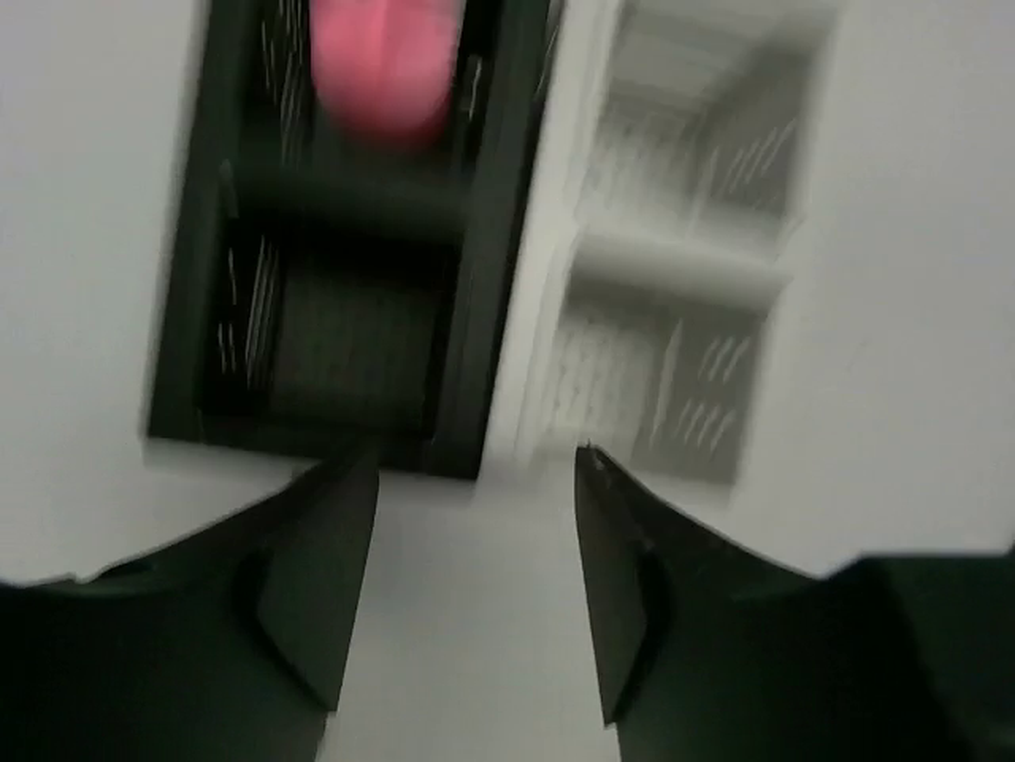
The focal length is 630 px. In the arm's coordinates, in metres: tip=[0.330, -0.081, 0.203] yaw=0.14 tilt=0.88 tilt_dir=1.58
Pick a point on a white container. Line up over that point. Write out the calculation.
White container: at (682, 238)
Where the gripper would land: (451, 433)
Error right in the picture ~ 0.079 m
Error up in the picture ~ 0.069 m
Picture right, in the arm's axes = (cos(yaw), sin(yaw)) = (cos(0.14), sin(0.14)) = (0.990, 0.140)
Picture up, in the arm's axes = (-sin(yaw), cos(yaw)) = (-0.140, 0.990)
Move = error right * picture right + error up * picture up = 0.079 * (0.990, 0.140) + 0.069 * (-0.140, 0.990) = (0.069, 0.079) m
New position = tip + move = (0.330, -0.081) + (0.069, 0.079) = (0.399, -0.002) m
Length of the move = sqrt(0.069**2 + 0.079**2) = 0.105 m
Lined up to begin with (within 0.02 m)? 0.105 >= 0.02, so no
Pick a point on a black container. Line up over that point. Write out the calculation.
Black container: at (341, 270)
Where the gripper would land: (451, 433)
Error right in the picture ~ -0.047 m
Error up in the picture ~ 0.073 m
Picture right, in the arm's axes = (cos(yaw), sin(yaw)) = (cos(0.14), sin(0.14)) = (0.990, 0.140)
Picture up, in the arm's axes = (-sin(yaw), cos(yaw)) = (-0.140, 0.990)
Move = error right * picture right + error up * picture up = -0.047 * (0.990, 0.140) + 0.073 * (-0.140, 0.990) = (-0.057, 0.066) m
New position = tip + move = (0.330, -0.081) + (-0.057, 0.066) = (0.273, -0.015) m
Length of the move = sqrt((-0.057)**2 + 0.066**2) = 0.087 m
Lined up to begin with (within 0.02 m)? 0.087 >= 0.02, so no
